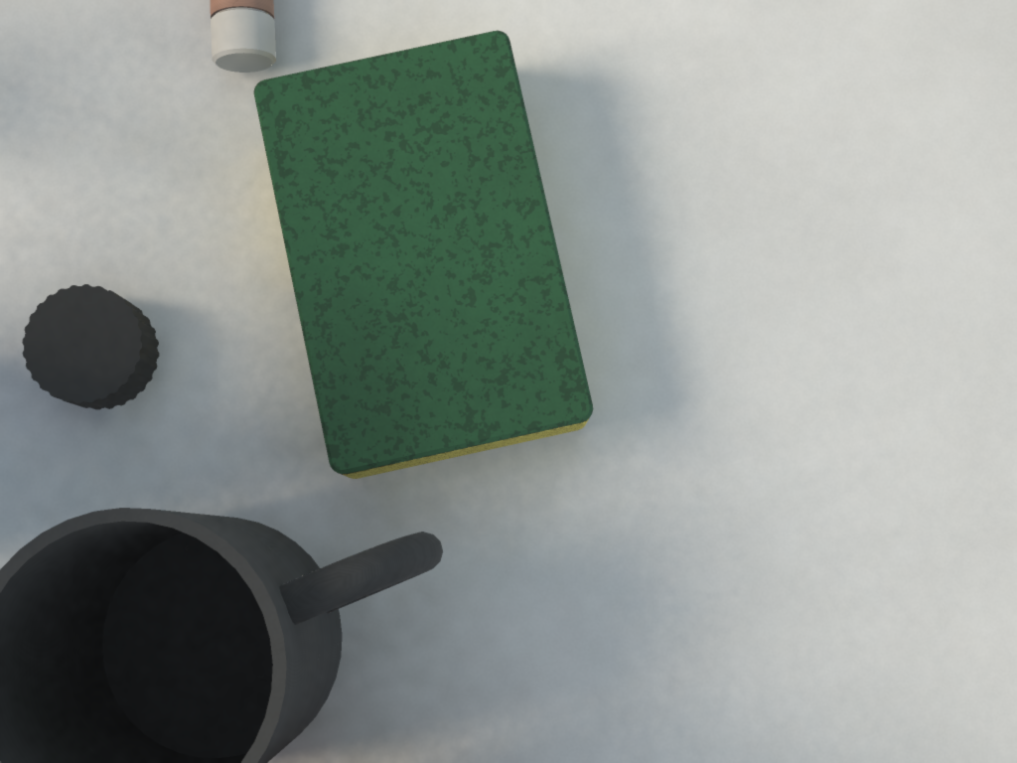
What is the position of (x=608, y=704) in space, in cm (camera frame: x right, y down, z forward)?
(2.9, 9.3, 40.2)

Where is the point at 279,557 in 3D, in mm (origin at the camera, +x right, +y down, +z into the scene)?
(-58, 44, 353)

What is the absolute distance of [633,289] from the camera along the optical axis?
1.364ft

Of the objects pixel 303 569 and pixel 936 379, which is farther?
pixel 936 379

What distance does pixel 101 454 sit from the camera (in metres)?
0.411

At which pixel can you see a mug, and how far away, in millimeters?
(175, 636), 401 millimeters

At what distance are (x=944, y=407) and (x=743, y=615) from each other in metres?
0.085

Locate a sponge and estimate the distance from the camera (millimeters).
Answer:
(422,255), 384 millimeters

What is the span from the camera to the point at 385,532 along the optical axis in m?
0.408

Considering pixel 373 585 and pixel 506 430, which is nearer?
pixel 373 585

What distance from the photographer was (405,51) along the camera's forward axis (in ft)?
1.282

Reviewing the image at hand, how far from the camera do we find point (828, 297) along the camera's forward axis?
41.5 centimetres

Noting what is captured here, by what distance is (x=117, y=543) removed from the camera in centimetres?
36.2

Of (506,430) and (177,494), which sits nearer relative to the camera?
(506,430)

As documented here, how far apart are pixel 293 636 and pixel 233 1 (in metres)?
0.192

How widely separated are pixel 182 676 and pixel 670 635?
0.460 feet

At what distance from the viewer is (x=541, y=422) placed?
378mm

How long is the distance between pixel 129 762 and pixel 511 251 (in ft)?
0.553

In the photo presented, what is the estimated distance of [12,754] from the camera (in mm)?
312
